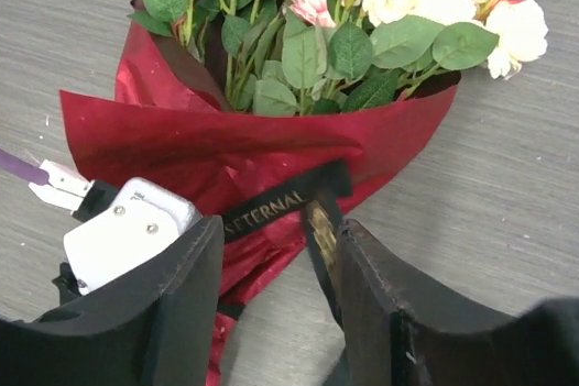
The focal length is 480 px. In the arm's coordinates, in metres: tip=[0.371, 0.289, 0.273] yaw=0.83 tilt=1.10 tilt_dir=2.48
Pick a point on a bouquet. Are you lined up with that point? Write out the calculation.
Bouquet: pixel (303, 46)
Spot straight below the gripper: (331, 258)
Gap right in the picture: about -0.004 m
Gap up in the picture: about 0.122 m
Picture right, in the arm's axes = (cos(yaw), sin(yaw)) = (cos(0.83), sin(0.83)) = (0.675, 0.738)
Picture up, in the arm's axes = (-sin(yaw), cos(yaw)) = (-0.738, 0.675)
Move = gap right * picture right + gap up * picture up = -0.004 * (0.675, 0.738) + 0.122 * (-0.738, 0.675) = (-0.093, 0.079) m
New position = tip + move = (0.371, 0.289) + (-0.093, 0.079) = (0.278, 0.368) m
Length of the move = sqrt((-0.093)^2 + 0.079^2) = 0.122 m
Lined up (within 0.02 m)? 0.122 >= 0.02, so no
